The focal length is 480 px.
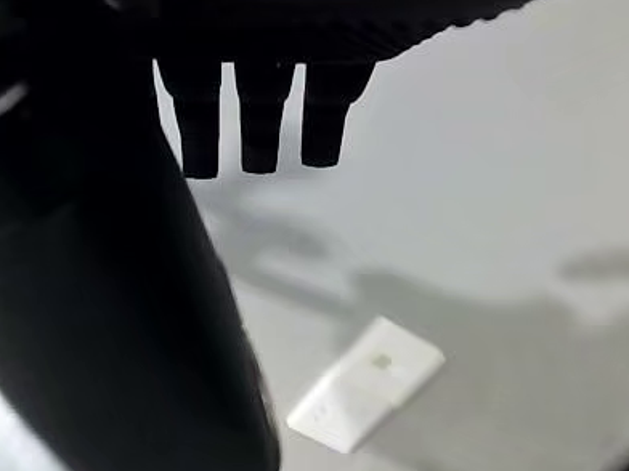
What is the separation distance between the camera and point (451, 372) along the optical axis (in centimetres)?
39.0

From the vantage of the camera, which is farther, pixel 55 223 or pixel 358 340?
pixel 358 340

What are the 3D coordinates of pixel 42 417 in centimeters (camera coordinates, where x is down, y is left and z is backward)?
(2.7, 3.9, -6.6)

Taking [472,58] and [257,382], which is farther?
[472,58]

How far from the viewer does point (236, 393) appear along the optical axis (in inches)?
3.14

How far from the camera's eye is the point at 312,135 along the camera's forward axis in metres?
0.153

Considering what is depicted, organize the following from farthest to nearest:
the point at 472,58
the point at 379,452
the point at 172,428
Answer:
the point at 379,452
the point at 472,58
the point at 172,428

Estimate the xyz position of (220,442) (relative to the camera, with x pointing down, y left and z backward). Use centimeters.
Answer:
(3.4, 1.6, -8.0)

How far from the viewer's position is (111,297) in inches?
2.40

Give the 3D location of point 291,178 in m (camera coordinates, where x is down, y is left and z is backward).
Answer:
(-0.036, 0.015, -0.304)

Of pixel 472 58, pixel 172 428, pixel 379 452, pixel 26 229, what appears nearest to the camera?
pixel 26 229

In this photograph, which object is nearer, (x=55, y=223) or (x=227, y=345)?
(x=55, y=223)

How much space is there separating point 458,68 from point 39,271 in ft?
0.914

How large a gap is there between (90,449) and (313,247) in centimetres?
26.1

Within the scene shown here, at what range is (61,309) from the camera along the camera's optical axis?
60mm

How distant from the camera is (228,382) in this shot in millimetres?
78

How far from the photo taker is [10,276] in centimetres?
5.5

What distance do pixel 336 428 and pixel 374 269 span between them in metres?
0.143

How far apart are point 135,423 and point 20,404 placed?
0.017 m

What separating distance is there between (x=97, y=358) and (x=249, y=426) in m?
0.031

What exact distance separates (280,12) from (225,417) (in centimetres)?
6.1

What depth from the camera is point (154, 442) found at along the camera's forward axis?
0.074 metres

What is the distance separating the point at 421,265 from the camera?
0.346 m
